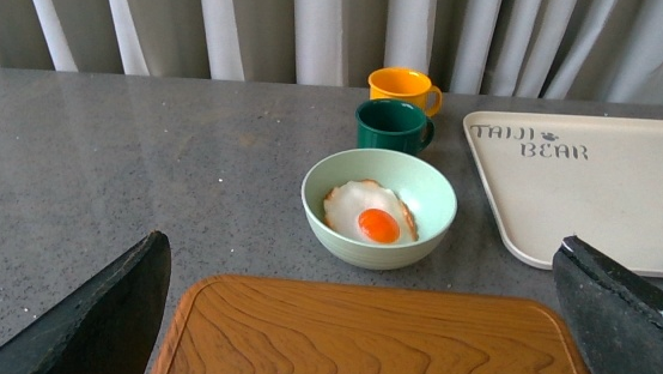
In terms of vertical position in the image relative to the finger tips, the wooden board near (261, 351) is further down.
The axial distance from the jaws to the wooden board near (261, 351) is 134 mm.
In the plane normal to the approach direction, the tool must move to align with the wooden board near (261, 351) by 45 mm left and 213 mm down.
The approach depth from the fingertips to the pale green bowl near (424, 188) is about 283 mm.
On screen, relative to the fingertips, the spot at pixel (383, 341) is lower.
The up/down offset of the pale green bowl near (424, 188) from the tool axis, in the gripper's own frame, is 182 mm down.
